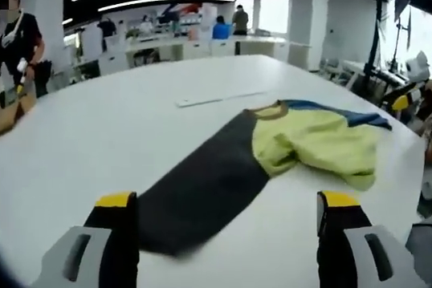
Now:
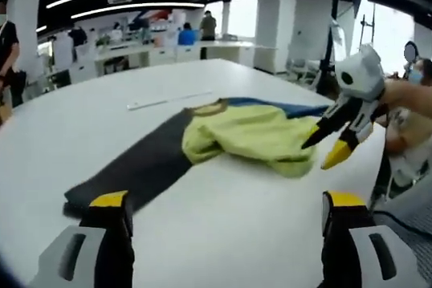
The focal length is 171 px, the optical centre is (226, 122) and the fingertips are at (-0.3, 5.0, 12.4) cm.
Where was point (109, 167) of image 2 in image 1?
[171, 176]
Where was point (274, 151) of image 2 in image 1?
[350, 163]
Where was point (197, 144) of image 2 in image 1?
[275, 155]
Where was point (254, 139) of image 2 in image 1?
[331, 151]
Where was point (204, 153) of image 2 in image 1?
[282, 165]
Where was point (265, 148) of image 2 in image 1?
[342, 161]
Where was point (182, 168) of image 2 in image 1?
[261, 182]
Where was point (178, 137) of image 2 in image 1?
[246, 143]
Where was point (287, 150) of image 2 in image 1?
[361, 162]
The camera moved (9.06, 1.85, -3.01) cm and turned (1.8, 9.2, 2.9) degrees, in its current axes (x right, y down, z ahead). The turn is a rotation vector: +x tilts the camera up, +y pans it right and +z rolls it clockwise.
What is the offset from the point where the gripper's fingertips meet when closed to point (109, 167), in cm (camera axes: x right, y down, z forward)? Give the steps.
Match in image 1: (171, 176)
Lens distortion: too large to triangulate
Estimated depth: about 25.1 cm
Right of the camera: about -21.4 cm
Down from the camera: about 8.1 cm
Offset = (right, down, depth) - fingertips = (-21.4, 8.1, 25.1) - (-0.3, 5.0, 12.4) = (-21.1, 3.1, 12.7) cm
Would closing now pinch that exact spot? no
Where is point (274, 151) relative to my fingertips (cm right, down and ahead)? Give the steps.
Match in image 1: (350, 163)
Lens distortion: too large to triangulate
Estimated depth: about 29.6 cm
Right of the camera: about 8.6 cm
Down from the camera: about 5.1 cm
Offset = (right, down, depth) - fingertips = (8.6, 5.1, 29.6) - (-0.3, 5.0, 12.4) = (8.9, 0.1, 17.2) cm
Would closing now pinch that exact spot? no
